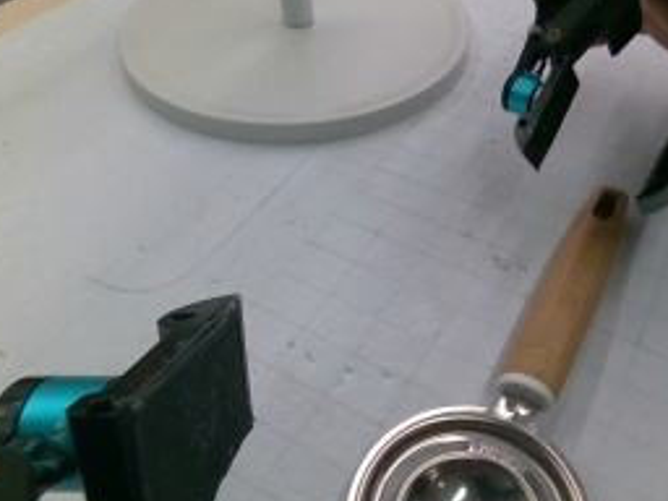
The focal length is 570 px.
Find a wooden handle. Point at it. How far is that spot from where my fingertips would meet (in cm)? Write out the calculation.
Where the fingertips would meet: at (458, 336), depth ≈ 11.4 cm
Wooden handle: at (554, 327), depth ≈ 20.2 cm
Ahead = object depth − fingertip depth = 20.2 − 11.4 = 8.8 cm
Right of the fingertips ≈ 4.2 cm
Down from the fingertips ≈ 0.3 cm
Total distance = √(ahead² + right² + down²) = √(8.8² + 4.2² + 0.3²) = 9.8 cm
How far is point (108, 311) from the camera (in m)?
0.225
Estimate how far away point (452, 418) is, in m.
0.192
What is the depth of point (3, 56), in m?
0.332
